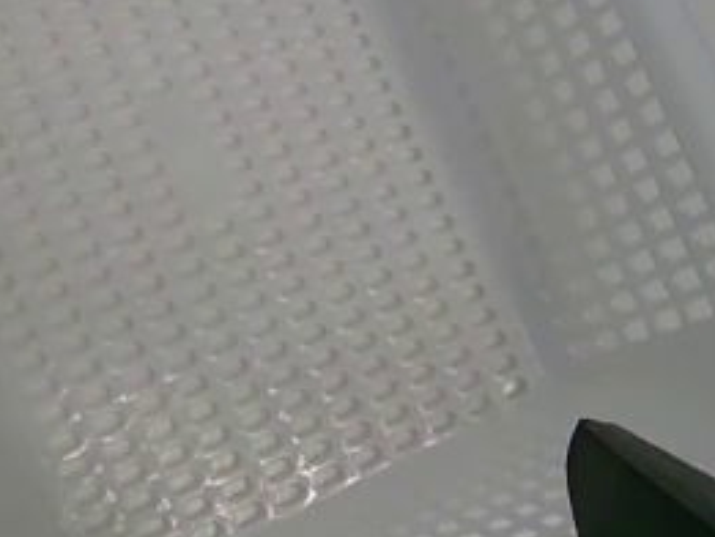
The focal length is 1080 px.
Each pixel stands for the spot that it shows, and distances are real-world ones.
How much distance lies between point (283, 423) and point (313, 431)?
1.1cm

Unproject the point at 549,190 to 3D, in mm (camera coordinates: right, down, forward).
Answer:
(66, -27, 382)

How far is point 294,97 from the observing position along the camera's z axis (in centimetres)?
39.9

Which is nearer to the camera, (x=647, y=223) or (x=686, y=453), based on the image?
(x=686, y=453)

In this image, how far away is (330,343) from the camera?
38.3 cm

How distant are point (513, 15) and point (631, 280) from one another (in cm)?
9.7

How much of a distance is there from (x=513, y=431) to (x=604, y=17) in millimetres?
145

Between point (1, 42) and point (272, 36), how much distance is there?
98 millimetres

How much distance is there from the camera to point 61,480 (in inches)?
13.52

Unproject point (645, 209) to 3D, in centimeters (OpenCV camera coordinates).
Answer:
(9.1, -1.8, 35.4)

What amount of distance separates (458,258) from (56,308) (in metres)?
0.148

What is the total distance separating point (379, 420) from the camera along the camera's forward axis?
38.1cm

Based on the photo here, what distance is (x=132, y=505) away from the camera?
349 mm

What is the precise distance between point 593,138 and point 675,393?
0.286 feet

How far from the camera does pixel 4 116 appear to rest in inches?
14.34

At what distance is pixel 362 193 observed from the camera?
39.9cm

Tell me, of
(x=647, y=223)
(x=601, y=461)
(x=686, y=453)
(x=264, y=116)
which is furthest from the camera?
(x=264, y=116)

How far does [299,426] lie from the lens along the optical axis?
372 mm

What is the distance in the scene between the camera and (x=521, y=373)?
0.401 meters

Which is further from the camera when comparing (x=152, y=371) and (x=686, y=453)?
(x=152, y=371)

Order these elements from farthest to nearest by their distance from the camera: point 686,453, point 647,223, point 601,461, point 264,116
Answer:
1. point 264,116
2. point 647,223
3. point 686,453
4. point 601,461

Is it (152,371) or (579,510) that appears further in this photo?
(152,371)

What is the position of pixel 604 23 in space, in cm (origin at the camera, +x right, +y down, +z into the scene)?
(7.6, -7.6, 34.5)
